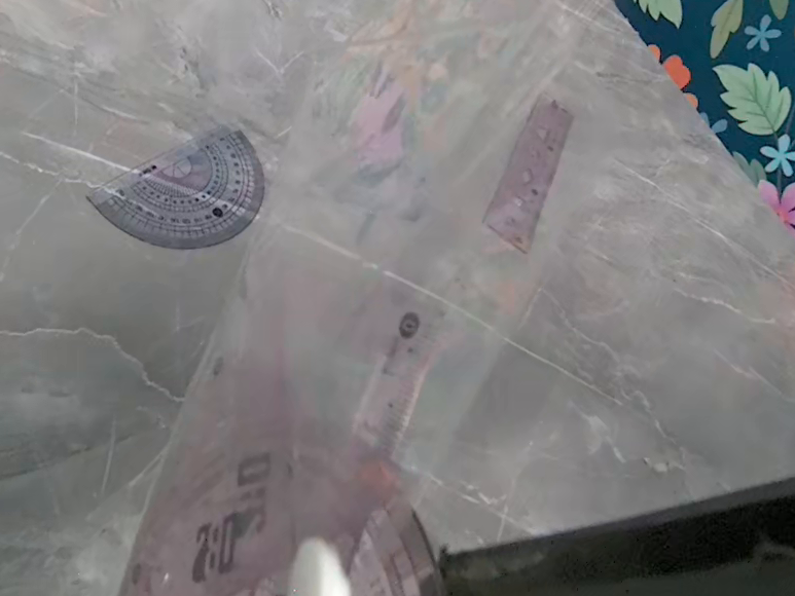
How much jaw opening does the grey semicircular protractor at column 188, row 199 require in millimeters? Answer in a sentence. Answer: The grey semicircular protractor at column 188, row 199 is approximately 54 millimetres in width.
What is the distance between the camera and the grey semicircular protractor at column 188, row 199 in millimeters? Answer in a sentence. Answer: Looking through the camera, the grey semicircular protractor at column 188, row 199 is about 357 millimetres away.
